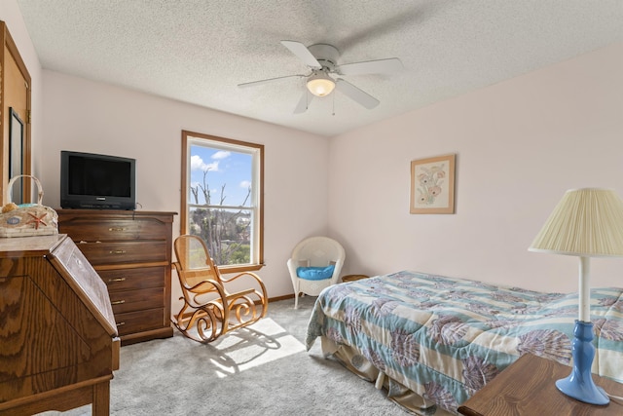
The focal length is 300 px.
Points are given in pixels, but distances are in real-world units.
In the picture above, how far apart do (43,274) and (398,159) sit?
3681mm

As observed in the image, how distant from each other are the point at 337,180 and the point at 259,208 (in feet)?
4.54

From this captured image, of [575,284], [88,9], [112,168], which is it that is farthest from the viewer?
[112,168]

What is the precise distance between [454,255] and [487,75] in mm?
1844

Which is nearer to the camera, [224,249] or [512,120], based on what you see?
[512,120]

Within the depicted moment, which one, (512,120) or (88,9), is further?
(512,120)

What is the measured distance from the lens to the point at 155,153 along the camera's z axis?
341 cm

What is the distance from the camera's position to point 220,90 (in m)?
3.17

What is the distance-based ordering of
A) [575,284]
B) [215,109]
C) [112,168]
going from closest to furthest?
[575,284]
[112,168]
[215,109]

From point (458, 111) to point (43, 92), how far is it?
419cm

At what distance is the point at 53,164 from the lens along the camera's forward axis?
2.88 m

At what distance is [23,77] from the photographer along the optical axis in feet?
6.85

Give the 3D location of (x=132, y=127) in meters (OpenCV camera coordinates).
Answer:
(-1.97, -0.89, 3.27)

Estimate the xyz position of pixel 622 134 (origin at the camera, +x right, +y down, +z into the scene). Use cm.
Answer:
(238, -56, 228)

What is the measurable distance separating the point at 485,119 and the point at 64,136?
423cm

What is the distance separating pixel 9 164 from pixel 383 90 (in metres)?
3.04

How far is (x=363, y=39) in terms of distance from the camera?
223 centimetres

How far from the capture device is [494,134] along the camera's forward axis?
9.86ft

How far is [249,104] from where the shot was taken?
11.7ft

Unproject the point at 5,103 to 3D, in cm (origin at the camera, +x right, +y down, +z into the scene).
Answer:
(-170, -58, 165)

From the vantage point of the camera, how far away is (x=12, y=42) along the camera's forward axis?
1768 mm

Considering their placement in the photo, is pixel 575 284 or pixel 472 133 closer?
pixel 575 284

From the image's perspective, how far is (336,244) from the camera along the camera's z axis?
440 centimetres
